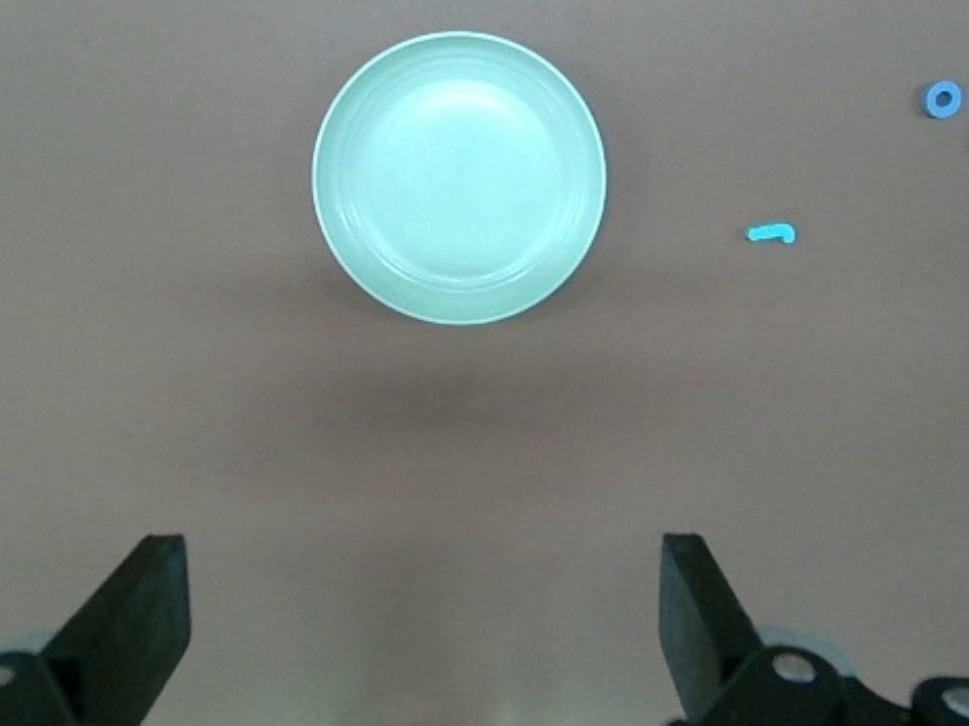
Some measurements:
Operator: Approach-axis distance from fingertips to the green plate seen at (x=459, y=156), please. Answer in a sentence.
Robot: The gripper's remaining advance to be level with the green plate seen at (x=459, y=156) is 40.1 centimeters.
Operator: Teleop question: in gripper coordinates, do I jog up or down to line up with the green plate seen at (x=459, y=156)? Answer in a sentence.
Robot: To aim directly at the green plate seen at (x=459, y=156), the end effector must shift, in its own frame, up.
